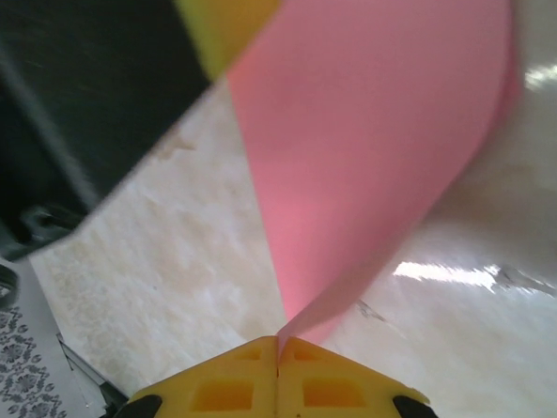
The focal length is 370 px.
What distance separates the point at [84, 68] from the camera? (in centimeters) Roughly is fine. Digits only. 6
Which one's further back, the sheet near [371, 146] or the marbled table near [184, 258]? marbled table
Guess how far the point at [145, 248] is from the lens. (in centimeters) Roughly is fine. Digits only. 25
